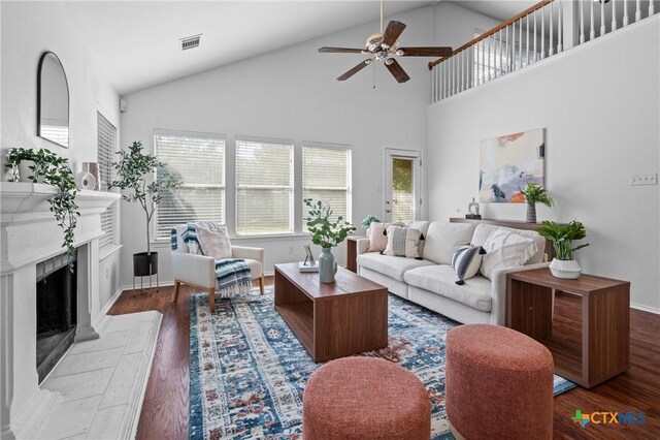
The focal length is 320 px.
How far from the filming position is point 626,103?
3625mm

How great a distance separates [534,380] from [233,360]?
191 centimetres

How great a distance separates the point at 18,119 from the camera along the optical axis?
1.81m

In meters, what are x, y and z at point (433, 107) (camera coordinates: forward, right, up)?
(6.35, 2.07, 2.23)

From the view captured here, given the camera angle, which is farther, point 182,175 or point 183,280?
point 182,175

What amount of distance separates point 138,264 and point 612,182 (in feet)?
18.9

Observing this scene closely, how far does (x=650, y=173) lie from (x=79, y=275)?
573cm

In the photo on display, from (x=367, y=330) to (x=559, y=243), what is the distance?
1542 millimetres

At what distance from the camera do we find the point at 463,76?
5703 mm

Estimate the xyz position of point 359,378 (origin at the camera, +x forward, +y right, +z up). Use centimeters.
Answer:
(132, 12, -66)

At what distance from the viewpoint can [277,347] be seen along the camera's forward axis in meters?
2.56

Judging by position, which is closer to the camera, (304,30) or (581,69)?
(581,69)

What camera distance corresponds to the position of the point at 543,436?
144cm

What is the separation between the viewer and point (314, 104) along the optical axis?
17.8ft

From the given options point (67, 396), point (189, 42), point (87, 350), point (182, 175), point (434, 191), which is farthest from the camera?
point (434, 191)

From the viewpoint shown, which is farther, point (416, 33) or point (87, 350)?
point (416, 33)

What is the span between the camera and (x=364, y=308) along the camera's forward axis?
250 centimetres

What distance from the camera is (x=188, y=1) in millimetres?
2773

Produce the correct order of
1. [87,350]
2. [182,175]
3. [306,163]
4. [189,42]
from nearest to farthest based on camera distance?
[87,350] → [189,42] → [182,175] → [306,163]

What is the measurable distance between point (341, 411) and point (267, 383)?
1096 millimetres

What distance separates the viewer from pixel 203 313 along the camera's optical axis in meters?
3.35

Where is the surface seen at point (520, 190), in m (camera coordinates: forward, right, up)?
(4.75, 2.84, 0.44)

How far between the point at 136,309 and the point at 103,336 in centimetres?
75
